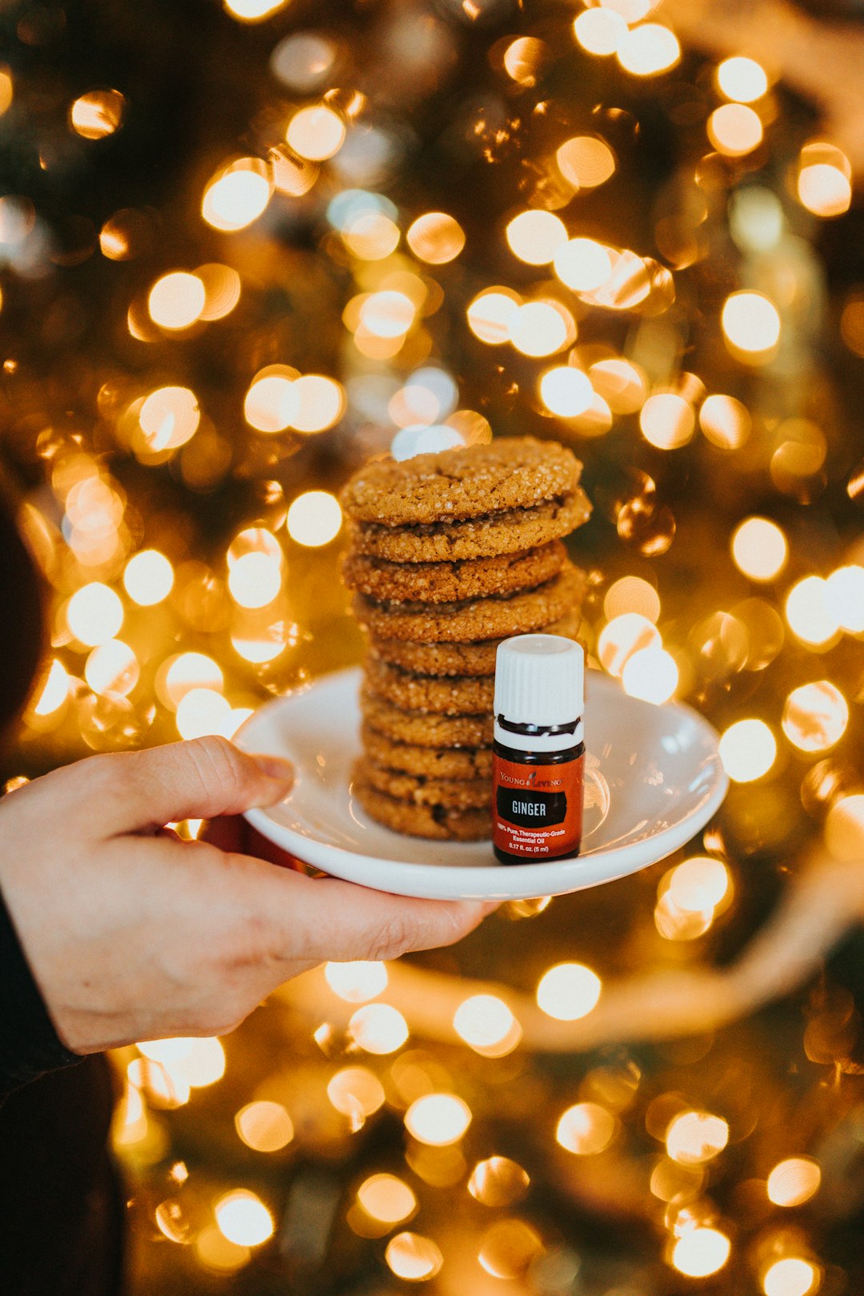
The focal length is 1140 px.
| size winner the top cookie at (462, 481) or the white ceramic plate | the white ceramic plate |
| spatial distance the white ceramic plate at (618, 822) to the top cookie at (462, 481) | 10.2 cm |
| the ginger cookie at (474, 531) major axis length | 6.2 cm |
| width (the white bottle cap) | 2.1 cm |
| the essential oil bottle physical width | 2.2 cm |
